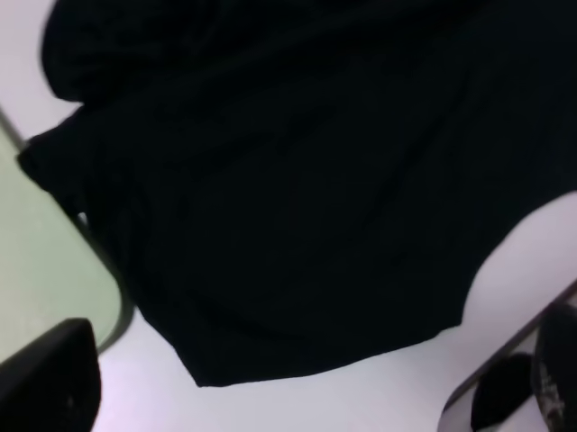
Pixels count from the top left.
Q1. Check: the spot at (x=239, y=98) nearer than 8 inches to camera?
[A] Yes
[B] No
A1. [B]

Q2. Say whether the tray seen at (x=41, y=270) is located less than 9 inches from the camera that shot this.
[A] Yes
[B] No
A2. [B]

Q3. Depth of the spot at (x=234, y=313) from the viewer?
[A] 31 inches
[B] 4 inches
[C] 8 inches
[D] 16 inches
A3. [D]

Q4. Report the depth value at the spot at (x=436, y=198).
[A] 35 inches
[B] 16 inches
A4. [B]

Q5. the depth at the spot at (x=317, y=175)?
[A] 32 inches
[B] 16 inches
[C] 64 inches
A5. [B]

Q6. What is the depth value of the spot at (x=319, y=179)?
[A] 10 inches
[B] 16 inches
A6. [B]

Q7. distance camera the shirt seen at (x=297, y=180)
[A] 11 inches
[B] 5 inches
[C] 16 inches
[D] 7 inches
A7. [C]

